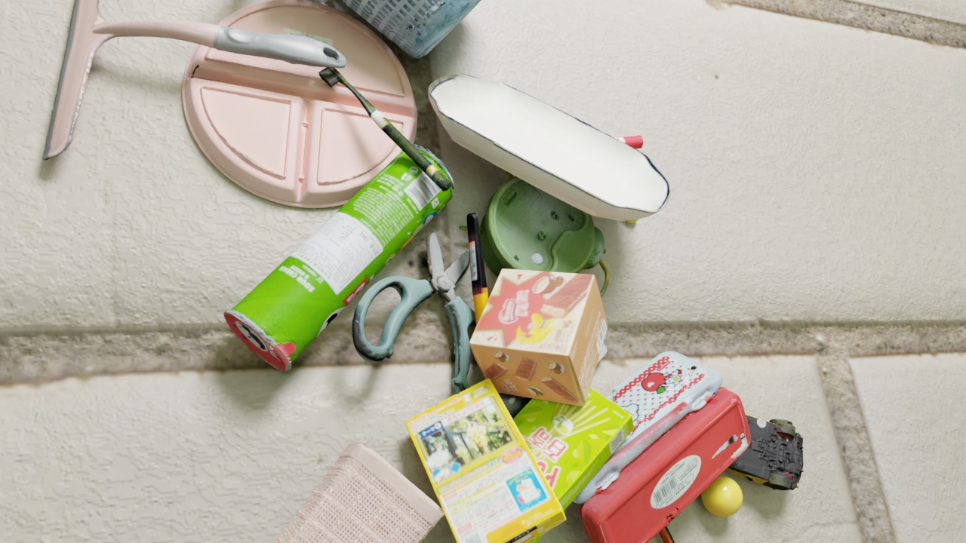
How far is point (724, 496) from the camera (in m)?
0.687
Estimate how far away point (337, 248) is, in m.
0.593
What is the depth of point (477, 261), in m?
0.661
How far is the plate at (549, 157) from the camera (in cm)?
70.8
